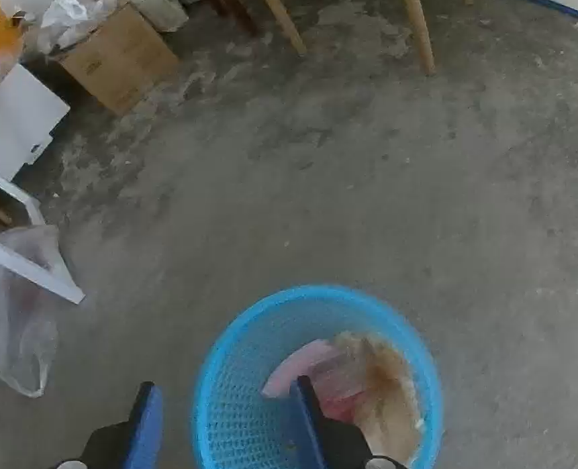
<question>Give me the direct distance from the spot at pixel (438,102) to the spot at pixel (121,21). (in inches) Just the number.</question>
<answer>35.3</answer>
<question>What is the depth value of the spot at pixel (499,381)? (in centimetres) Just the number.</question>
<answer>47.8</answer>
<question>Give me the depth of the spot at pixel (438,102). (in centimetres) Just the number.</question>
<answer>74.7</answer>
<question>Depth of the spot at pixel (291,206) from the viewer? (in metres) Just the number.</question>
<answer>0.757</answer>
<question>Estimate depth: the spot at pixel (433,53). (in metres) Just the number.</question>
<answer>0.821</answer>
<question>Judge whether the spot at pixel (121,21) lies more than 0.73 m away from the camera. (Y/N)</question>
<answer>Y</answer>
